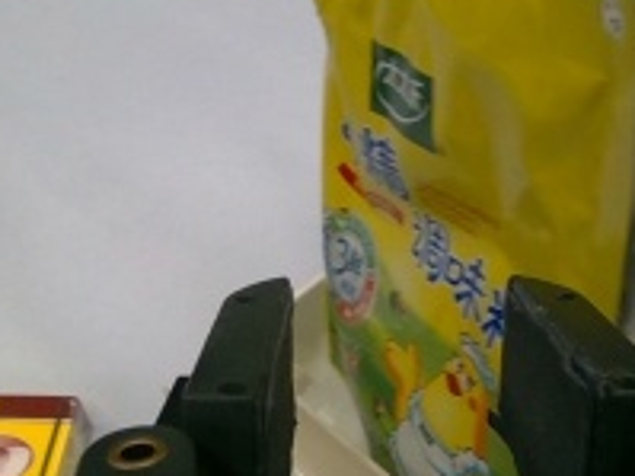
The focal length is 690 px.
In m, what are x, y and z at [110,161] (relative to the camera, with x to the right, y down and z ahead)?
(-0.122, -0.044, 0.415)

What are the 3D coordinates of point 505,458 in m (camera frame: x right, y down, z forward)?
(0.051, 0.059, 0.181)

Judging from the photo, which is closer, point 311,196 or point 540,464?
point 540,464

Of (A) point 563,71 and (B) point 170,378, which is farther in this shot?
(B) point 170,378

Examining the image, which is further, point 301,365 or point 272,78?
point 272,78

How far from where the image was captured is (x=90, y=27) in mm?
522

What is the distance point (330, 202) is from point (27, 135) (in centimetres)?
26.4

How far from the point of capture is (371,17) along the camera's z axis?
0.172 m

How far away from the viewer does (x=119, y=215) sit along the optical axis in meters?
0.384

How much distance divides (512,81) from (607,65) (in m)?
0.019

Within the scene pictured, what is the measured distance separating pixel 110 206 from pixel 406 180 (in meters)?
0.247

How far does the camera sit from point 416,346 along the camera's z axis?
207 mm

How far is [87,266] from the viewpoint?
0.357 metres

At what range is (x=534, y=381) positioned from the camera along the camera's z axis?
88 millimetres

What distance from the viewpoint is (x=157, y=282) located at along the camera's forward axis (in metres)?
0.349

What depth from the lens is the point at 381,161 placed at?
19.1cm

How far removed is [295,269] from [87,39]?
266mm

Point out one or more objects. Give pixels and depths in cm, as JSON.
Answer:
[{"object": "glossy yellow spouted pouch", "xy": [480, 161], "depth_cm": 15.0}]
